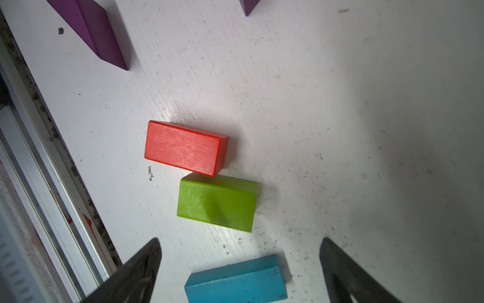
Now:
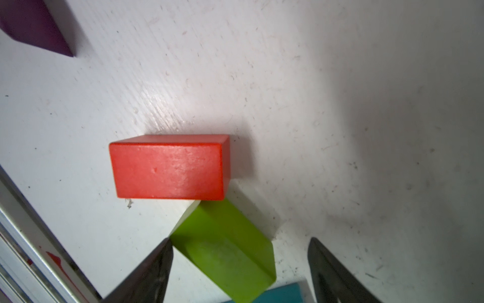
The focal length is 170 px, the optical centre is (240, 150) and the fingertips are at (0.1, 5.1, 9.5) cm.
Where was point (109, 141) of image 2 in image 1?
[143, 126]
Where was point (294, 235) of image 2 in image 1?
[274, 211]
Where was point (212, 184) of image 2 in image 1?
[210, 164]
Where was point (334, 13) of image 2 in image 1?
[303, 48]
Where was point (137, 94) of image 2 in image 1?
[166, 97]
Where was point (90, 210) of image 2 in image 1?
[121, 180]
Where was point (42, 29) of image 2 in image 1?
[112, 53]
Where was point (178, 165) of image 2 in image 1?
[189, 145]
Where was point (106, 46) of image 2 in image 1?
[149, 64]
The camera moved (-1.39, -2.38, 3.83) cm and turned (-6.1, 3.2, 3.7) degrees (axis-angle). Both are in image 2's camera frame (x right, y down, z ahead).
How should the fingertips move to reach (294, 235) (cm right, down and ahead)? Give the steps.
Match in image 1: (274, 211)
Lens distortion: small
With the camera's turn undone = (274, 211) rotated by (6.1, -3.2, -3.7) degrees = (266, 189)
Shift in y = 189 - 235 = -46 px
Pixels from centre = 189 - 150 = 39 px
Depth = (focal length × move down - pixels from centre × move ahead) / shift = (170 × (-2.38) - 39 × 3.83) / (-46) = (-404.6 - 149.37) / (-46) = -553.97 / (-46) = 12.0 cm
Right of the camera ≈ 3.8 cm
Down from the camera ≈ 5.6 cm
Offset = (right, down, depth) - fingertips = (3.8, 5.6, 12.0) - (0.1, 5.1, 9.5) = (3.7, 0.5, 2.5) cm
Is that point where the fingertips would close? no
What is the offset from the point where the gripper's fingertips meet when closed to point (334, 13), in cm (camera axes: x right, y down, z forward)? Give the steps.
Match in image 1: (303, 48)
Lens distortion: small
With the camera's turn undone = (303, 48) rotated by (6.1, -3.2, -3.7) degrees = (289, 20)
Shift in x = 289 - 334 = -45 px
Pixels from centre = 289 - 240 = 49 px
Depth = (focal length × move right - pixels from centre × move ahead) / shift = (170 × (-1.39) - 49 × 3.83) / (-45) = (-236.3 - 187.67) / (-45) = -423.97 / (-45) = 9.4 cm
Right of the camera ≈ 5.2 cm
Down from the camera ≈ -7.1 cm
Offset = (right, down, depth) - fingertips = (5.2, -7.1, 9.4) - (0.1, 5.1, 9.5) = (5.1, -12.2, -0.1) cm
Is that point where the fingertips would close? no
